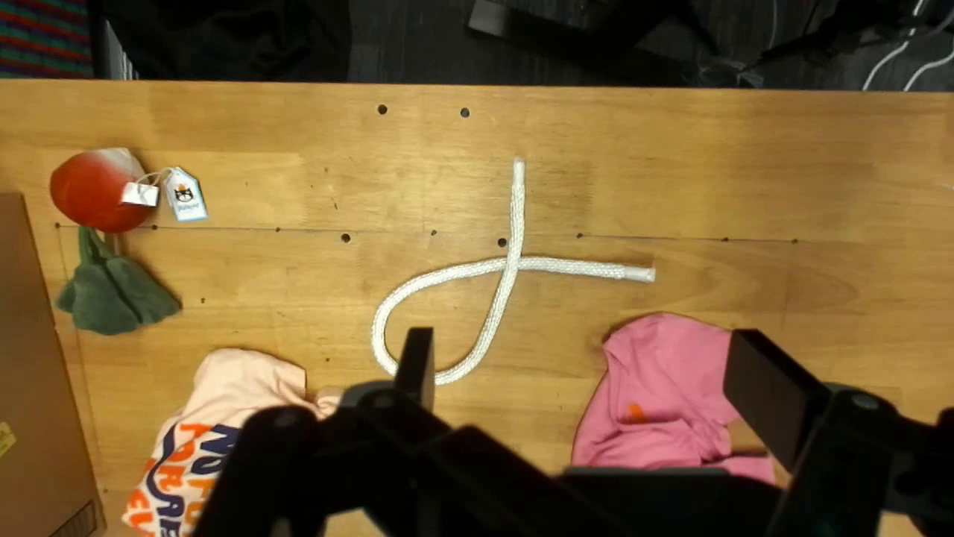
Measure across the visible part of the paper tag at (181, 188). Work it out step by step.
Actual size ≈ 5.5 cm
Edge pixels: (175, 167), (192, 221)
Size in the image = √((192 − 175)² + (221 − 167)²) = 57 px
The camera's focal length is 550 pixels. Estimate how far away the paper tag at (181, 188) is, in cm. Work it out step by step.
Depth = focal length × actual size ÷ size in the image = 550 × 5.5 ÷ 57 = 53.1 cm
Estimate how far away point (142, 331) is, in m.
0.59
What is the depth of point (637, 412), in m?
0.58
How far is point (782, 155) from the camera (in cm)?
53.0
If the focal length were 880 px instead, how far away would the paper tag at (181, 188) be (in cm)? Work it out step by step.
Depth = focal length × actual size ÷ size in the image = 880 × 5.5 ÷ 57 = 84.9 cm
